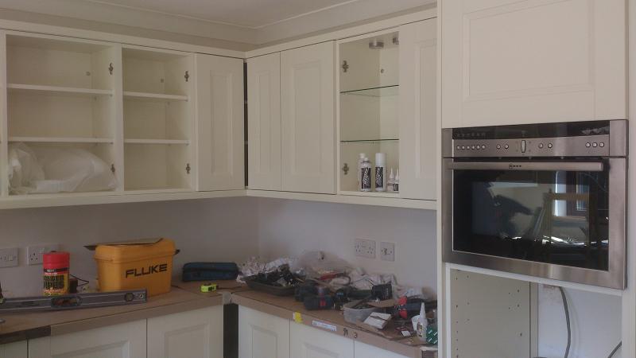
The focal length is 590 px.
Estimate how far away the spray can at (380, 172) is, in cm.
278.3
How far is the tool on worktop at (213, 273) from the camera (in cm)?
352.7
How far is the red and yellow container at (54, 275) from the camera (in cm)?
286.3
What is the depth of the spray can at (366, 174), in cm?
283.2
